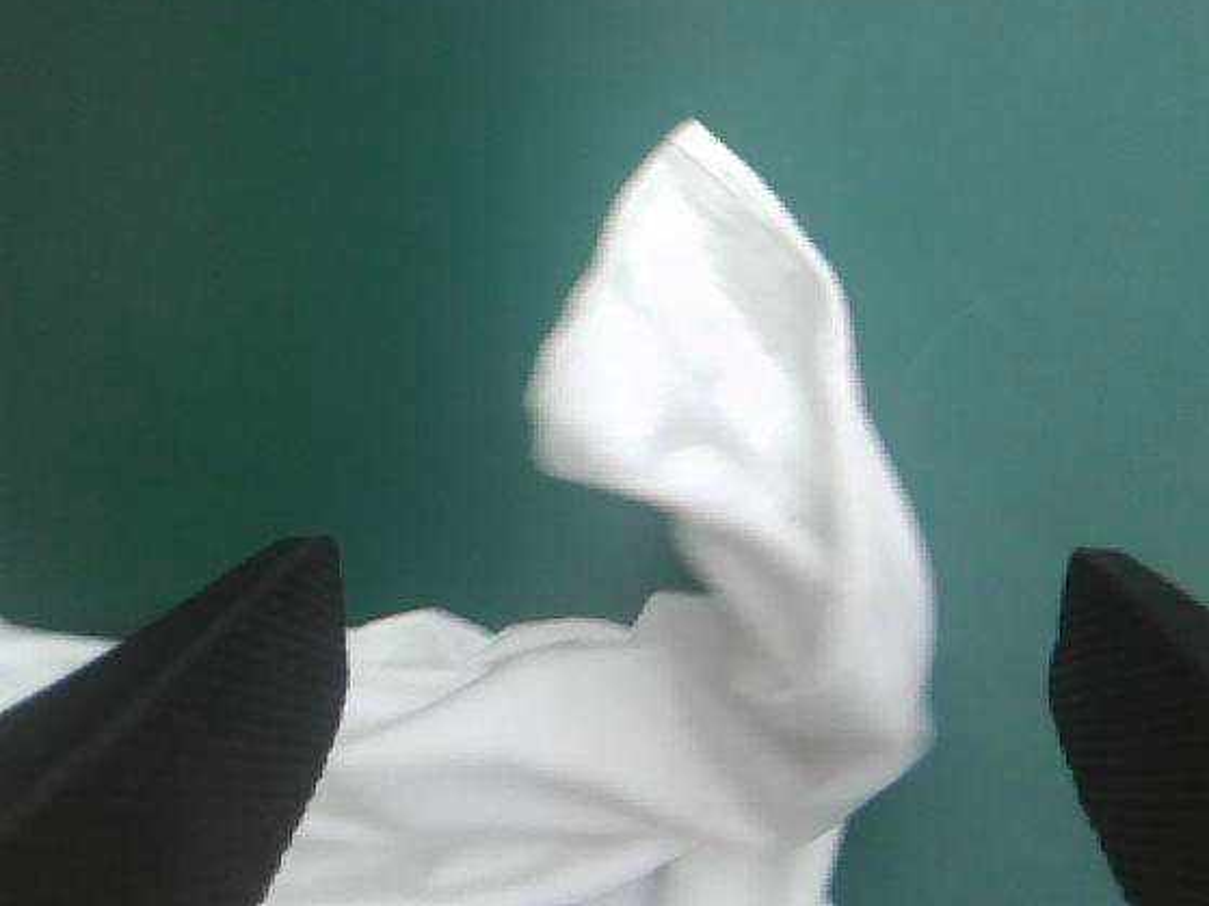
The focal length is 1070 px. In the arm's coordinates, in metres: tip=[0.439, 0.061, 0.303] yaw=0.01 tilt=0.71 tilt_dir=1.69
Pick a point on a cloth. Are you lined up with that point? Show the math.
Cloth: at (680, 760)
Going straight down, the gripper lands at: (748, 680)
Error right in the picture ~ -0.019 m
Error up in the picture ~ -0.021 m
Picture right, in the arm's axes = (cos(yaw), sin(yaw)) = (cos(0.01), sin(0.01)) = (1.000, 0.010)
Picture up, in the arm's axes = (-sin(yaw), cos(yaw)) = (-0.010, 1.000)
Move = error right * picture right + error up * picture up = -0.019 * (1.000, 0.010) + (-0.021) * (-0.010, 1.000) = (-0.019, -0.021) m
Target = tip + move = (0.439, 0.061) + (-0.019, -0.021) = (0.420, 0.040) m
Length of the move = sqrt((-0.019)**2 + (-0.021)**2) = 0.028 m
Lined up (within 0.02 m)? 0.028 >= 0.02, so no
